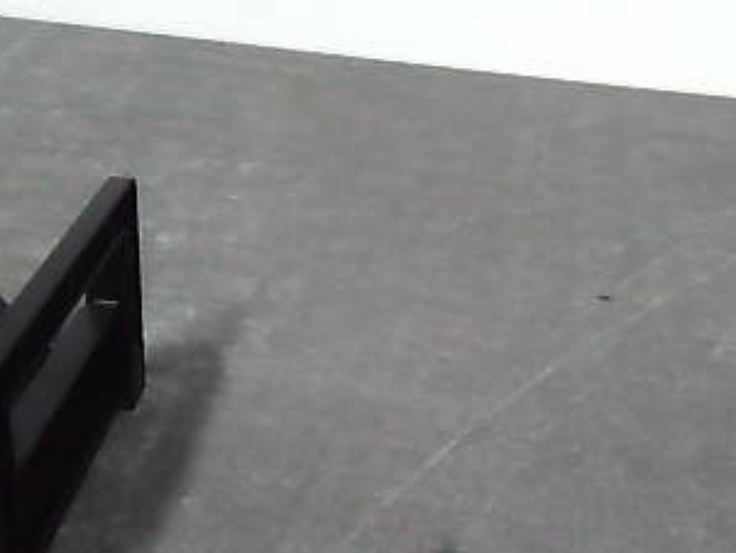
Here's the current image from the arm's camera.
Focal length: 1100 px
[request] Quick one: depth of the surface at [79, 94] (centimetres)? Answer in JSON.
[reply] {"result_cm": 62.0}
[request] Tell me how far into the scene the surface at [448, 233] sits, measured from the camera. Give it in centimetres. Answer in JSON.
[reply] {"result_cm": 50.2}
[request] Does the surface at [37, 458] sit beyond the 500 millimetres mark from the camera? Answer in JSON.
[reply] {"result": false}
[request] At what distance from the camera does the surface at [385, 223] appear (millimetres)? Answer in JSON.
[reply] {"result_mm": 507}
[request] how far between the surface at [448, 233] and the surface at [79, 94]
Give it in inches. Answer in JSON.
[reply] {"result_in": 9.5}
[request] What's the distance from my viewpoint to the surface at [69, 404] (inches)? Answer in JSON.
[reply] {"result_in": 12.2}
